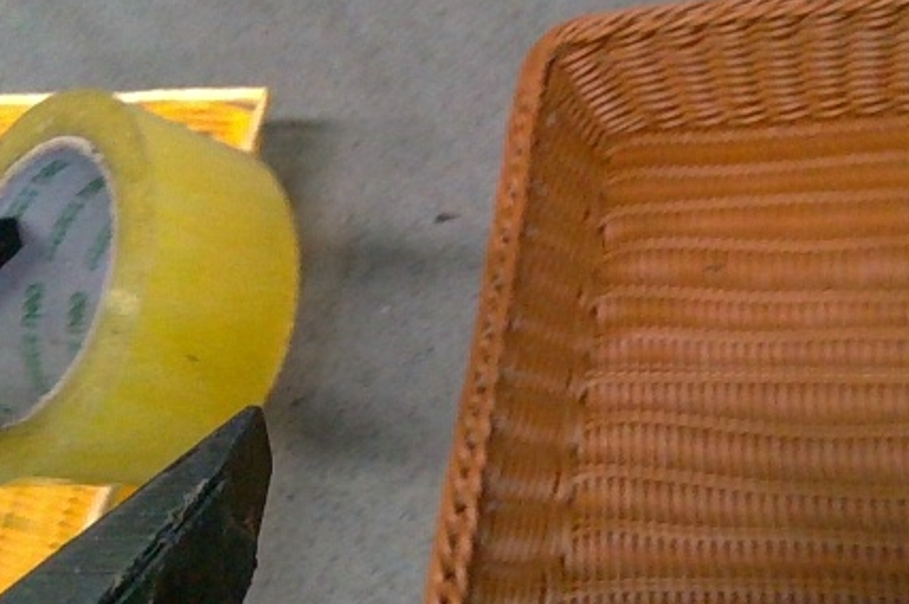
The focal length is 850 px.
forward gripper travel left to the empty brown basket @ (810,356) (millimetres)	213
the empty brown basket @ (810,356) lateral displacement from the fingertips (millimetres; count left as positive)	-111
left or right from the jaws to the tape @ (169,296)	left
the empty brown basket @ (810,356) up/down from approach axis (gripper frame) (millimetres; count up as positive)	-155
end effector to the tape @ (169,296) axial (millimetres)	105
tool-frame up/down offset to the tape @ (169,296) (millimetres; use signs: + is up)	-52
